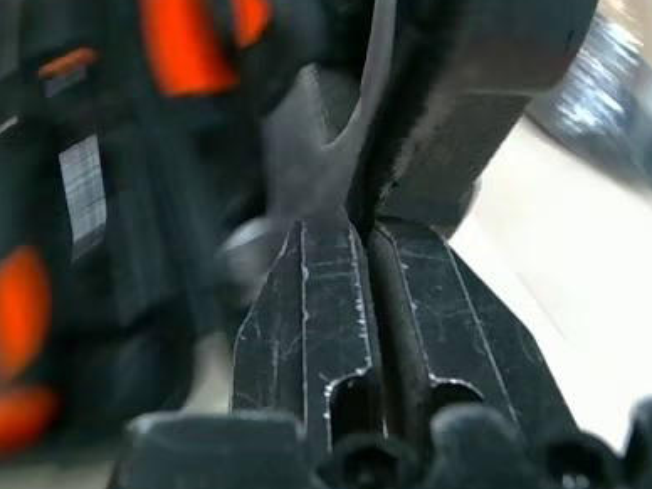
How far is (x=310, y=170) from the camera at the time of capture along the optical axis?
0.393ft

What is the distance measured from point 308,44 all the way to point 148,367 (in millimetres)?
83

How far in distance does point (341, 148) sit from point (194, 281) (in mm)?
69

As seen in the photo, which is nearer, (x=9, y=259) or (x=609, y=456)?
(x=609, y=456)

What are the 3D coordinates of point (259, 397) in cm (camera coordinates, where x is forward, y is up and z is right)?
(6.6, -1.5, -0.7)

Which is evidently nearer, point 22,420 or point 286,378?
point 286,378

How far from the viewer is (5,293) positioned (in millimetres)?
146

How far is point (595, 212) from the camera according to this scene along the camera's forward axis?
383 mm

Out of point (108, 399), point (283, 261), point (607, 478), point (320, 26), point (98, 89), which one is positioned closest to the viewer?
point (607, 478)

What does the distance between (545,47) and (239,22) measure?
0.239 ft

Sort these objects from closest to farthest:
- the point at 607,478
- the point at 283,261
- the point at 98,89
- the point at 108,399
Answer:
the point at 607,478, the point at 283,261, the point at 108,399, the point at 98,89

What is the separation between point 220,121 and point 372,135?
0.247 feet

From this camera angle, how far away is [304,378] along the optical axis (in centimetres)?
6.5

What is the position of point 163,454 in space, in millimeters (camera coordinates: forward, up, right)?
(57, -18, -14)

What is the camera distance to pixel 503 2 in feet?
0.309

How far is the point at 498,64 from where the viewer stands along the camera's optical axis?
97mm

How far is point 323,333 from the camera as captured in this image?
7.0 centimetres

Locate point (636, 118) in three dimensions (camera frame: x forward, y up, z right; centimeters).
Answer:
(40.5, 7.8, 19.0)

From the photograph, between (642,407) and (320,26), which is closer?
(642,407)

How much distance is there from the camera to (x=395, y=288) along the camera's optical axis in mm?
79

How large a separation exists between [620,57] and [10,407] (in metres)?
0.379

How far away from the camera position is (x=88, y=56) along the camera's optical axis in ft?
0.622
